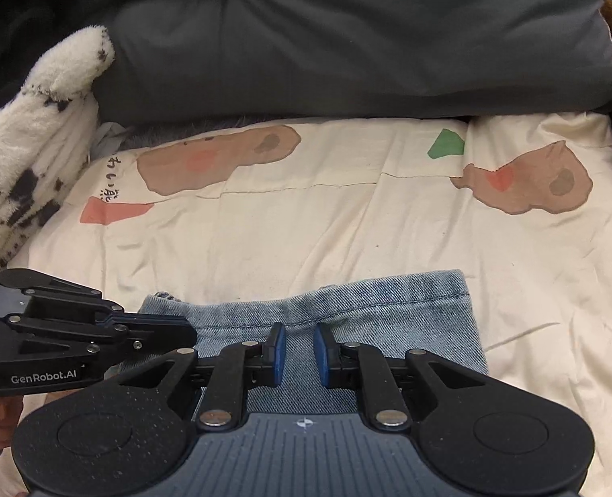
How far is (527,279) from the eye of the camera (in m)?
0.184

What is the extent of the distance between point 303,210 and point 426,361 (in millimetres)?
191

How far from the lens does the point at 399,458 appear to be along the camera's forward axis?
42 mm

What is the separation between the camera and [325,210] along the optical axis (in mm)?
246

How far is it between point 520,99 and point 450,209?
0.536ft

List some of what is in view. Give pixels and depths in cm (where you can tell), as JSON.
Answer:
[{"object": "dark grey duvet", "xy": [350, 57], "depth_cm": 25.8}, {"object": "spotted fleece blanket", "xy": [36, 149]}, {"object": "cream bedsheet", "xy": [350, 229], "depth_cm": 23.1}]

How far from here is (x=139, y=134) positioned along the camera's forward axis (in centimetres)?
38.2

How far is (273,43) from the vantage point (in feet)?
0.872

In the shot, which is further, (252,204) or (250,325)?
(252,204)

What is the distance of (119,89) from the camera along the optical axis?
1.021ft

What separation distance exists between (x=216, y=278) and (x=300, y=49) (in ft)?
0.815

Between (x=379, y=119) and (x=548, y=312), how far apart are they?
0.889 ft

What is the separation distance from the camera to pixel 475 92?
24.3 centimetres

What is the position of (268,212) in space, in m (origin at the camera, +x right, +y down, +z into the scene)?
(-0.032, -0.032, 0.255)

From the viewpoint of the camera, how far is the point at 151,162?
1.076 ft

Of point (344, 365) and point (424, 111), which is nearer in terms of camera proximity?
point (344, 365)

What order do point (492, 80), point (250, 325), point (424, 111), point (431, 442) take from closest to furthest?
point (431, 442), point (250, 325), point (492, 80), point (424, 111)

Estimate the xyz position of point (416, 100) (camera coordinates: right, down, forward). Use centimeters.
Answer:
(12.1, -16.4, 28.0)
